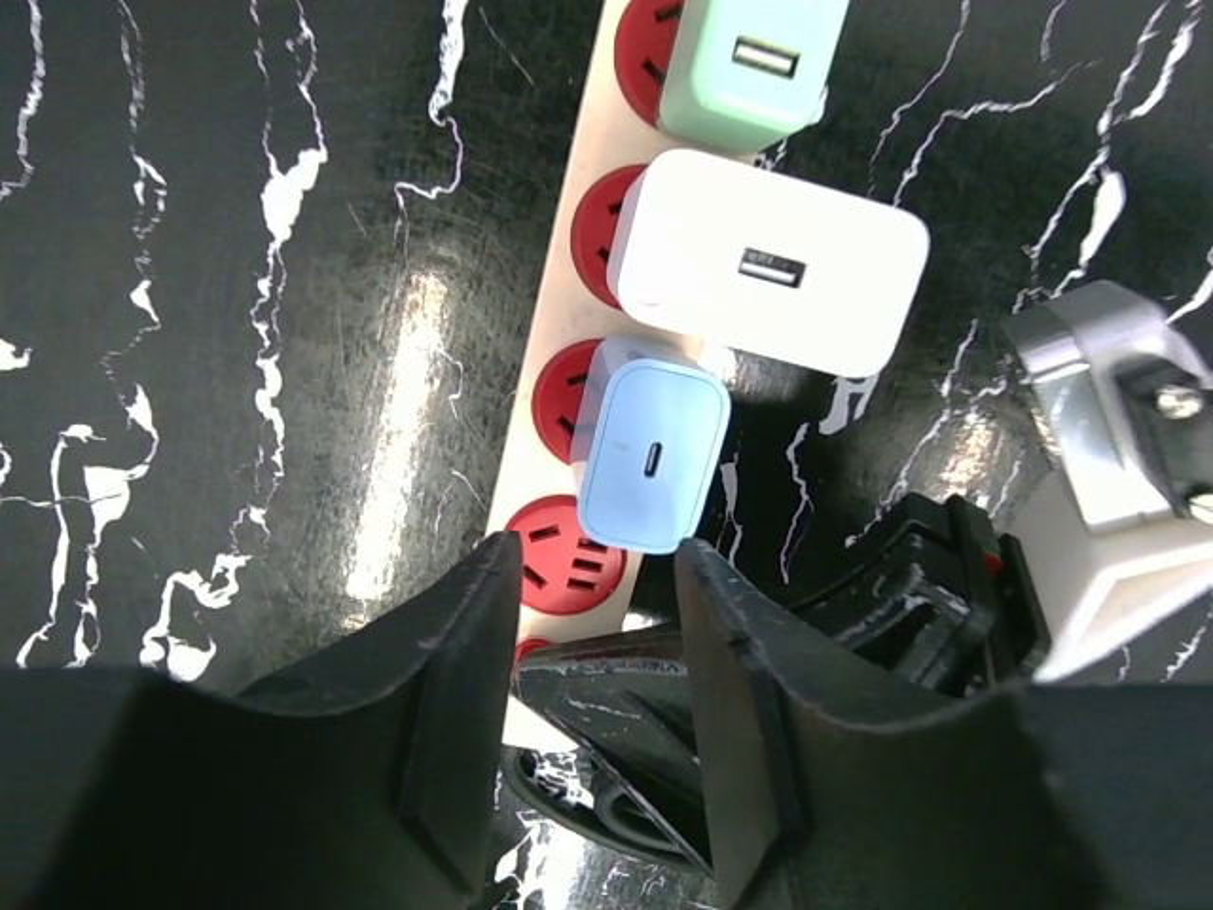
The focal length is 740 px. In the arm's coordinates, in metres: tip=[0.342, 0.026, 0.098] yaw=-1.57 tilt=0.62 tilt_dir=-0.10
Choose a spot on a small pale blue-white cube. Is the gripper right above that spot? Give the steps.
Small pale blue-white cube: pixel (654, 446)
Spot straight below the gripper: (595, 532)
Gap right in the picture ≈ 0.013 m
Gap up in the picture ≈ 0.019 m
Picture right, in the arm's axes = (cos(yaw), sin(yaw)) = (cos(-1.57), sin(-1.57)) = (0.001, -1.000)
Picture up, in the arm's axes = (-sin(yaw), cos(yaw)) = (1.000, 0.001)
Move = gap right * picture right + gap up * picture up = 0.013 * (0.001, -1.000) + 0.019 * (1.000, 0.001) = (0.019, -0.013) m
Target = tip + move = (0.342, 0.026) + (0.019, -0.013) = (0.361, 0.013) m
Length of the move = sqrt(0.019^2 + (-0.013)^2) = 0.023 m
Lined up (within 0.02 m)? 0.023 >= 0.02, so no
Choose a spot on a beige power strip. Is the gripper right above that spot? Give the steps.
Beige power strip: pixel (569, 285)
Spot straight below the gripper: (595, 532)
Gap right in the picture ≈ -0.005 m
Gap up in the picture ≈ 0.052 m
Picture right, in the arm's axes = (cos(yaw), sin(yaw)) = (cos(-1.57), sin(-1.57)) = (0.001, -1.000)
Picture up, in the arm's axes = (-sin(yaw), cos(yaw)) = (1.000, 0.001)
Move = gap right * picture right + gap up * picture up = -0.005 * (0.001, -1.000) + 0.052 * (1.000, 0.001) = (0.052, 0.005) m
Target = tip + move = (0.342, 0.026) + (0.052, 0.005) = (0.394, 0.031) m
Length of the move = sqrt(0.052^2 + 0.005^2) = 0.052 m
Lined up (within 0.02 m)? 0.052 >= 0.02, so no
